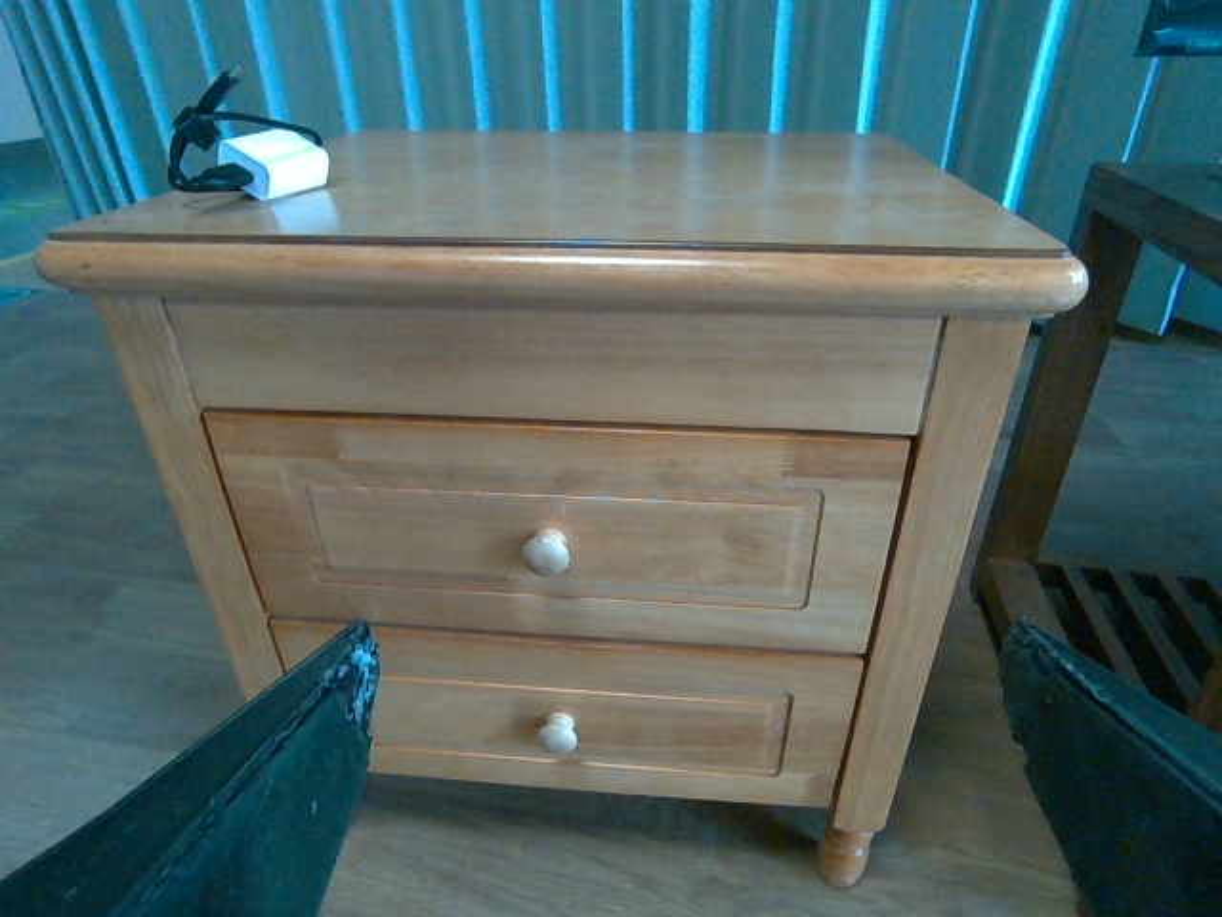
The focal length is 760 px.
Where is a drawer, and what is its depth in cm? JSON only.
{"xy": [745, 539], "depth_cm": 40.7}
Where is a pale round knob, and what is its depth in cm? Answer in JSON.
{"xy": [545, 553], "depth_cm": 40.2}
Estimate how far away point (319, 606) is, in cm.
46.5
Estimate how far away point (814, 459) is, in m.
0.378
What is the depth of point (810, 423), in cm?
36.7
